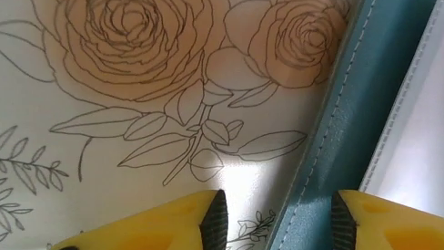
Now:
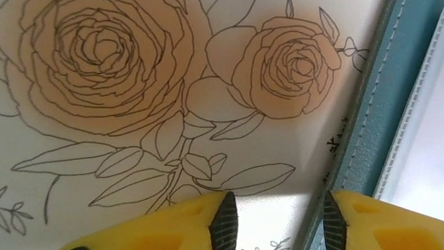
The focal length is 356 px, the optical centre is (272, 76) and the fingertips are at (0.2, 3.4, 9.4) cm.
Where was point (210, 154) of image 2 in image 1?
[228, 121]
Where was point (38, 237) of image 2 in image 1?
[73, 193]
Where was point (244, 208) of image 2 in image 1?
[259, 173]
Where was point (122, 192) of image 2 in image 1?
[147, 155]
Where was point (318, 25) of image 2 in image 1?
out of view
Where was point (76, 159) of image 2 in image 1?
[106, 122]
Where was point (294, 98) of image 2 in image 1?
[306, 68]
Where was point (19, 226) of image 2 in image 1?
[57, 183]
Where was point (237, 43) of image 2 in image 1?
[253, 15]
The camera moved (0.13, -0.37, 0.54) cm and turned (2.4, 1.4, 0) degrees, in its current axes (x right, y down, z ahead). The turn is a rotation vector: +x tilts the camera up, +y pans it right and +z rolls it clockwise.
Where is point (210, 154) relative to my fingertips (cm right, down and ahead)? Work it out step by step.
Match in image 1: (228, 121)
Lens distortion: small
Corrected for the turn = (228, 121) rotated by (-2.4, -1.4, 0) degrees = (219, 136)
Parallax in y = 136 − 154 = -18 px
Pixels from centre = 136 − 76 = 60 px
Depth = (focal length × move down − pixels from centre × move ahead) ÷ parallax = (356 × (-0.37) − 60 × 0.54) ÷ (-18) = (-131.72 − 32.4) ÷ (-18) = -164.12 ÷ (-18) = 9.1 cm
Right of the camera = (x − centre x) × depth ÷ focal length = (210 − 272) × 9.1 ÷ 356 = -1.6 cm
Down from the camera = (y − centre y) × depth ÷ focal length = (154 − 76) × 9.1 ÷ 356 = 2.0 cm
From the fingertips = (right, down, depth) − fingertips = (-1.6, 2.0, 9.1) − (0.2, 3.4, 9.4) = (-1.8, -1.4, -0.3) cm
Would closing now pinch that exact spot? maybe
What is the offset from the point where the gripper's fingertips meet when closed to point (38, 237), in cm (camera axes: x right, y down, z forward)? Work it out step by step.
Match in image 1: (73, 193)
Lens distortion: small
Corrected for the turn = (73, 193) rotated by (-2.4, -1.4, 0) degrees = (58, 212)
Parallax in y = 212 − 237 = -25 px
Pixels from centre = 212 − 76 = 136 px
Depth = (focal length × move down − pixels from centre × move ahead) ÷ parallax = (356 × (-0.37) − 136 × 0.54) ÷ (-25) = (-131.72 − 73.44) ÷ (-25) = -205.16 ÷ (-25) = 8.2 cm
Right of the camera = (x − centre x) × depth ÷ focal length = (38 − 272) × 8.2 ÷ 356 = -5.4 cm
Down from the camera = (y − centre y) × depth ÷ focal length = (237 − 76) × 8.2 ÷ 356 = 3.7 cm
From the fingertips = (right, down, depth) − fingertips = (-5.4, 3.7, 8.2) − (0.2, 3.4, 9.4) = (-5.6, 0.3, -1.2) cm
Would closing now pinch that exact spot? no
